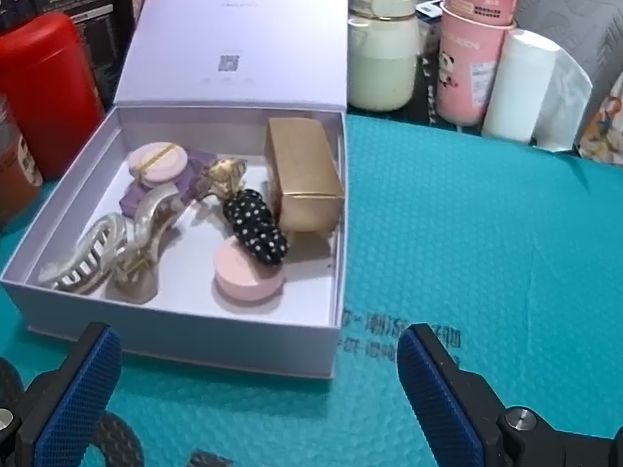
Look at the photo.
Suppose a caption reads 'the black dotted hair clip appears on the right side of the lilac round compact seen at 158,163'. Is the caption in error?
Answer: no
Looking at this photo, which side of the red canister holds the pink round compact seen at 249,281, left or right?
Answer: right
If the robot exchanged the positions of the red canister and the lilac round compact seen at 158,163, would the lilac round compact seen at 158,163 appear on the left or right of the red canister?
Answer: left
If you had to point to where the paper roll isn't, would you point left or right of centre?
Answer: left
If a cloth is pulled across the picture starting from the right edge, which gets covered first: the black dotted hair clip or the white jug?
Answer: the white jug
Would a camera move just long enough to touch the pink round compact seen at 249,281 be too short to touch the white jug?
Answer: yes
